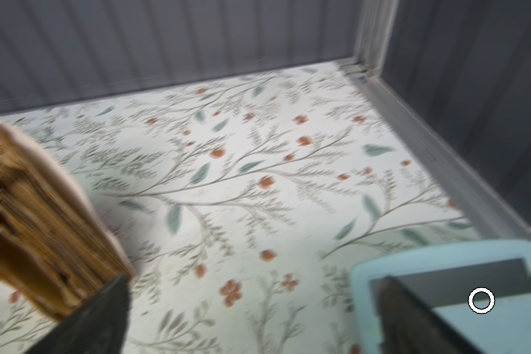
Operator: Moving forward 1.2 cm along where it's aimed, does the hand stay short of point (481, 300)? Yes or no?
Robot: Yes
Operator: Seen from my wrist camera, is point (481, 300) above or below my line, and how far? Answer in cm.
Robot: Down by 5.5 cm
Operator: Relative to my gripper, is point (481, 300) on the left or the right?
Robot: Right
